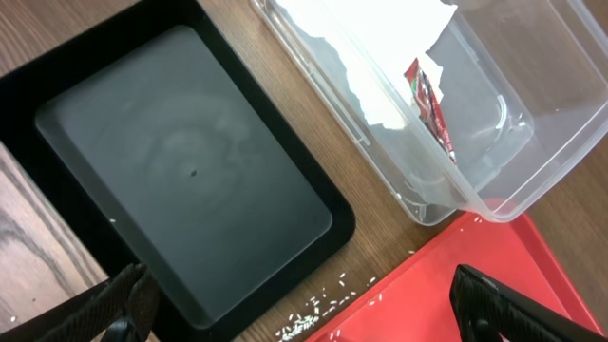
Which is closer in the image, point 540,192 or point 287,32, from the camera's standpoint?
point 540,192

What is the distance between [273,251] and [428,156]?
0.542 feet

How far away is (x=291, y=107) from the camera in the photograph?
31.4 cm

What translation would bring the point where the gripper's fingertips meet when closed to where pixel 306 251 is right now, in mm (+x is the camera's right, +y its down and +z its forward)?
(2, 44, 207)

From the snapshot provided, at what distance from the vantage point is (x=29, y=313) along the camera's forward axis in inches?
10.13

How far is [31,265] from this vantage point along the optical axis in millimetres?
260

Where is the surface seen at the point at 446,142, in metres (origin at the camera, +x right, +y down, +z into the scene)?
(0.123, -0.026, 0.268)

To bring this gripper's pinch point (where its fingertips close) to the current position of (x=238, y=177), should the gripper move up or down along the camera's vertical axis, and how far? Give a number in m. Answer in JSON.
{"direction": "up", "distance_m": 0.028}

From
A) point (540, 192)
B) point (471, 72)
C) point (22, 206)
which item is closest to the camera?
point (540, 192)

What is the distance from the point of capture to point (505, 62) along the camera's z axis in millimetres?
341

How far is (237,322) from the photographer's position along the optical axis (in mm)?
279

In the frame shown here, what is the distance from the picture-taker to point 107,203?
0.275 m

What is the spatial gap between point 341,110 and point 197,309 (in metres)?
0.237

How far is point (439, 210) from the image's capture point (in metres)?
0.329

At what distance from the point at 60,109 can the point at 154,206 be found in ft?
0.394

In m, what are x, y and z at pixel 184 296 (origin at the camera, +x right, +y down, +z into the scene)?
(-0.110, 0.114, 0.279)

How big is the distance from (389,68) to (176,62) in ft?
0.707

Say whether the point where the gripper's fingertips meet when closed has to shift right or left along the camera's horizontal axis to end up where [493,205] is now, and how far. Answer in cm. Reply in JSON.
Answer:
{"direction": "right", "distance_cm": 14.9}

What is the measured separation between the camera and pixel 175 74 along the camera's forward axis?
0.295m

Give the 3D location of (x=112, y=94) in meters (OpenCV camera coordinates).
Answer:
(-0.179, -0.071, 0.283)

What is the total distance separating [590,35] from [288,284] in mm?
340

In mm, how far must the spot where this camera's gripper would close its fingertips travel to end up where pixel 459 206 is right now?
212

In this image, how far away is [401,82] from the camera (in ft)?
1.036

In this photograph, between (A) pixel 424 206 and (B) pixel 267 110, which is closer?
(B) pixel 267 110

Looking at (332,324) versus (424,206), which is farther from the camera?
(424,206)

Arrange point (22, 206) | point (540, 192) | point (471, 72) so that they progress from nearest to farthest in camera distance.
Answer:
point (540, 192)
point (22, 206)
point (471, 72)

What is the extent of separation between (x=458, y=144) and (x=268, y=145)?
0.211m
